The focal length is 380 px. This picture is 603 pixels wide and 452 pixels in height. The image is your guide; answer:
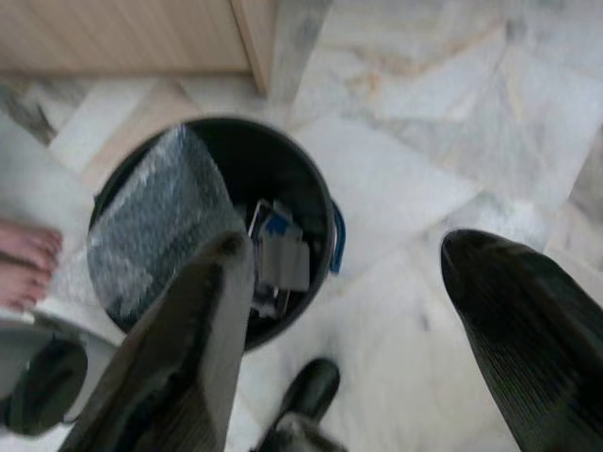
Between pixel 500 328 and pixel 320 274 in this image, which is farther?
pixel 320 274

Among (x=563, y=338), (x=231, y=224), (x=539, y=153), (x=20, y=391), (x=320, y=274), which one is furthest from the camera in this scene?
(x=539, y=153)

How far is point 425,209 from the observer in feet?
2.245

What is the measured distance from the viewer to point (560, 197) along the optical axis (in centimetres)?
67.3

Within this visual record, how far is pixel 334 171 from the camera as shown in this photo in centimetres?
70.9

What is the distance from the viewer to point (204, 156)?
1.644 feet

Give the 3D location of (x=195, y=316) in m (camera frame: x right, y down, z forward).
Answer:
(-0.017, 0.015, 0.060)

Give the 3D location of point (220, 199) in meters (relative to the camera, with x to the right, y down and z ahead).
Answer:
(-0.109, -0.028, 0.517)

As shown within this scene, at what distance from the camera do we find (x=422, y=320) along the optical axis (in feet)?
2.092

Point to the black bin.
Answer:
(240, 170)

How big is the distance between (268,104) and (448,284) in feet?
2.312

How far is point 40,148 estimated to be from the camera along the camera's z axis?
793mm

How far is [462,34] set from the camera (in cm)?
74.9

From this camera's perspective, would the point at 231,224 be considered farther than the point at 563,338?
Yes

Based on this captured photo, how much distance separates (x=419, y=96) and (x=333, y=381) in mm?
534

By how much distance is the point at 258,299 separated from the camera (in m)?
0.557

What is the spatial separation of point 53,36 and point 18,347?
0.624 metres

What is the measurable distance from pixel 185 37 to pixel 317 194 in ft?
1.378
